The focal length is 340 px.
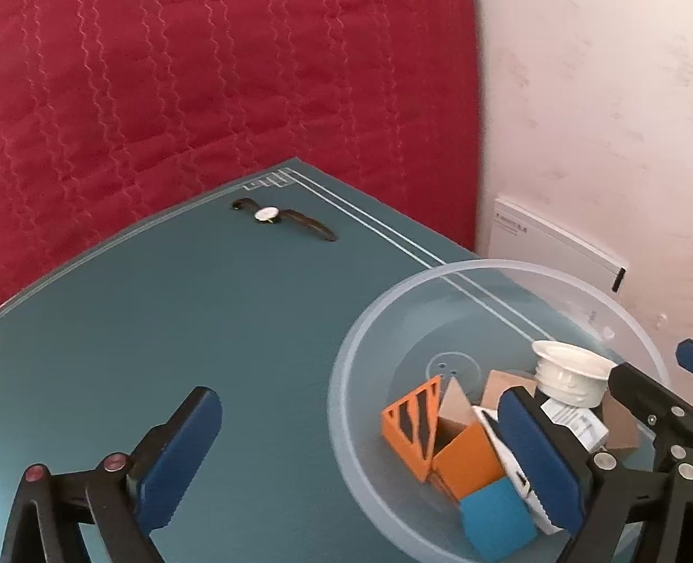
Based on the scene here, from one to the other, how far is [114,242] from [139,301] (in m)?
0.188

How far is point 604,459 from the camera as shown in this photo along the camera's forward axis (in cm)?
5.8

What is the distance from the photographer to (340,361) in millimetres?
194

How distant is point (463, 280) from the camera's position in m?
0.251

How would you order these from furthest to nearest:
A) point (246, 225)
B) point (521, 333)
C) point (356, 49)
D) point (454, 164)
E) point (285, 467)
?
point (454, 164) → point (356, 49) → point (246, 225) → point (521, 333) → point (285, 467)

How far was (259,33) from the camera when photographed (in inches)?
16.49

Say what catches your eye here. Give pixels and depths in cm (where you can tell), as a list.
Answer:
- red quilted bedspread (139, 68): 35.6 cm
- clear plastic bowl (360, 344)
- teal mat (139, 344): 26.6 cm
- wristwatch (267, 214): 40.1 cm

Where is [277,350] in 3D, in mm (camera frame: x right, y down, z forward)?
(-52, 52, 249)

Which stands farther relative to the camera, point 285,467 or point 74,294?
point 74,294

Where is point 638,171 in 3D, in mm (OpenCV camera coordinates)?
(563, -222, 454)

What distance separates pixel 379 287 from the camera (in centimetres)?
29.0

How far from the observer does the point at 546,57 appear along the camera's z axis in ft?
1.681

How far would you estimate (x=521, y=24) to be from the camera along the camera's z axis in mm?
514

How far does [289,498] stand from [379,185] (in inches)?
24.23

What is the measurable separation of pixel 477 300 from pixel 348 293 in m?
0.107

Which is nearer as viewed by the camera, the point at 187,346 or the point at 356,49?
the point at 187,346

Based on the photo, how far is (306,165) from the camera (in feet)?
1.748

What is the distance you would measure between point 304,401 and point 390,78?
597 mm
